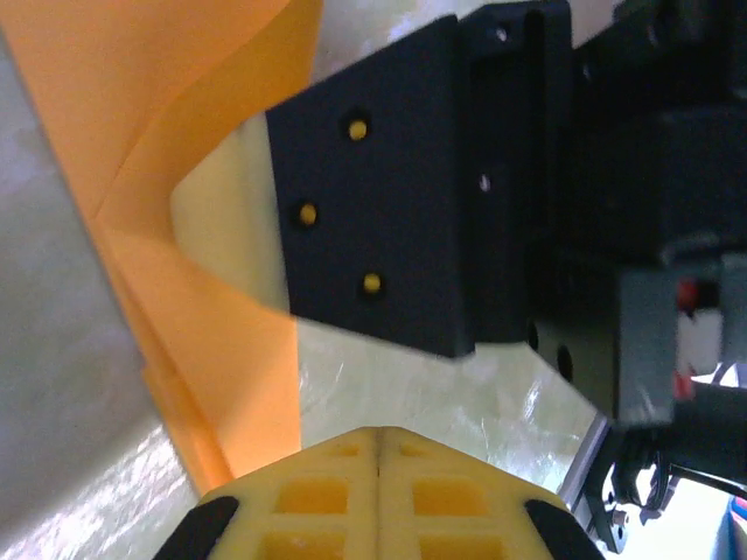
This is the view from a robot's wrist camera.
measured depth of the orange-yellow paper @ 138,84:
4.1 inches
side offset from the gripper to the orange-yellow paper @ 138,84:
Left 2.2 inches
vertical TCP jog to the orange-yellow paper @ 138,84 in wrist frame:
Up 2.4 inches
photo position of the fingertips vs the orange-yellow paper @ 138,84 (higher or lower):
Lower
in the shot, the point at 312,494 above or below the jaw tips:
Below
